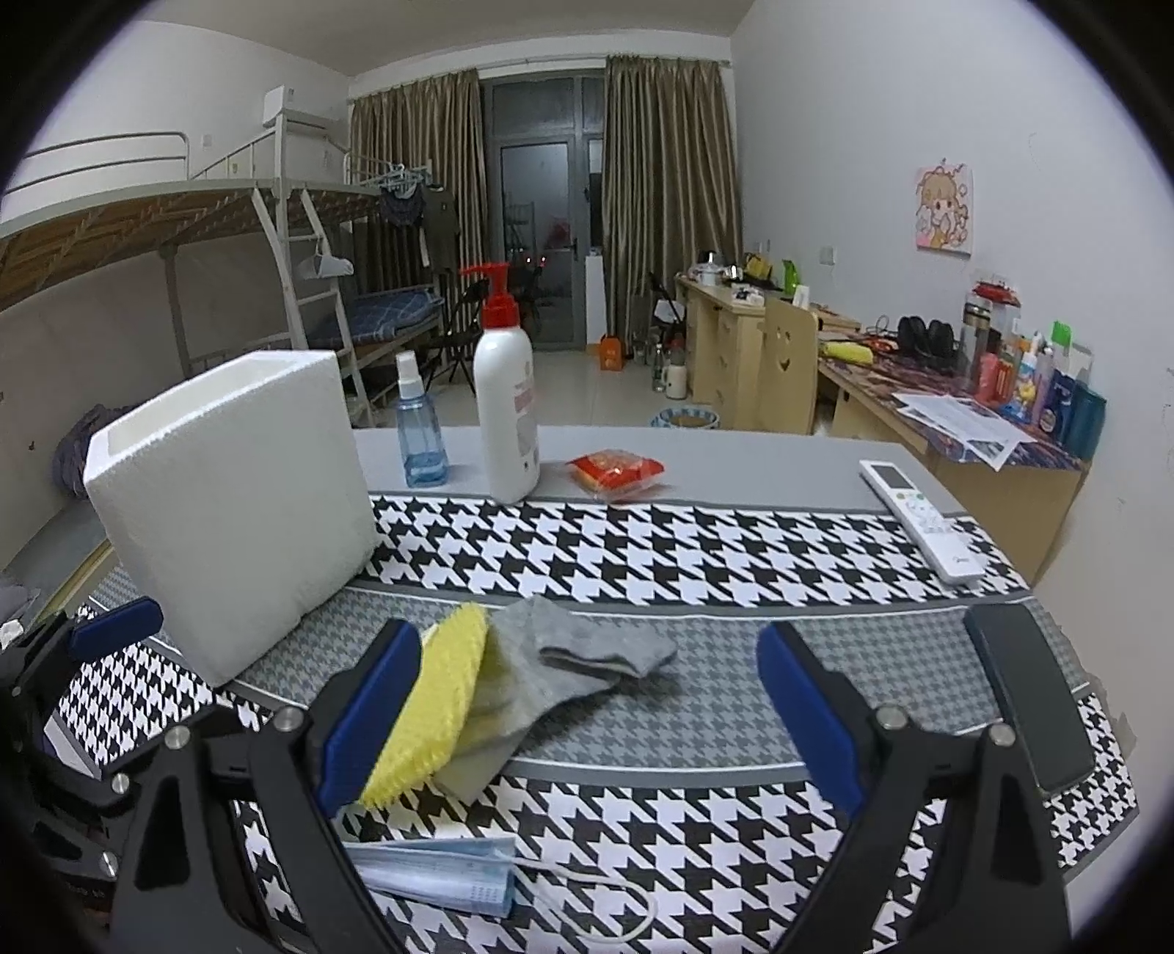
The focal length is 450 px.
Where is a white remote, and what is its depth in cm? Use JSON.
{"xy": [921, 522], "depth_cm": 31.5}
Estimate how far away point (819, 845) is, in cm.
13.8
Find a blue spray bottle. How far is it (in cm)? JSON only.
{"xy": [420, 434], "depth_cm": 39.7}
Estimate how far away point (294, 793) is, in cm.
4.9
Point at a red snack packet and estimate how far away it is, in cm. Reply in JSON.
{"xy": [617, 474], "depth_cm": 38.2}
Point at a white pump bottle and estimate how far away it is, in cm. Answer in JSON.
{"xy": [507, 412], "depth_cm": 34.5}
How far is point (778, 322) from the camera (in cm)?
106.0
